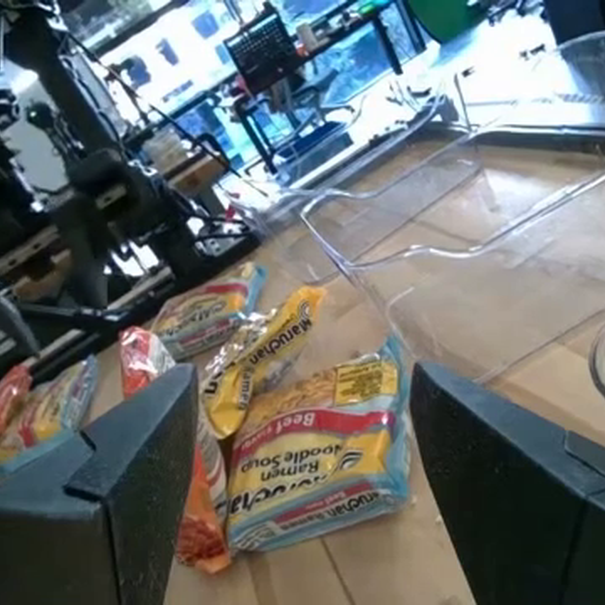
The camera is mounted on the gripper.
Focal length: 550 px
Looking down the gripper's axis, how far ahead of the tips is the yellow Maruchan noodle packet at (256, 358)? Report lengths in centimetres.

23.8

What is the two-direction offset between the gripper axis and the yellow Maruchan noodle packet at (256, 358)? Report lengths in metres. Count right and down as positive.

[-0.017, 0.111]

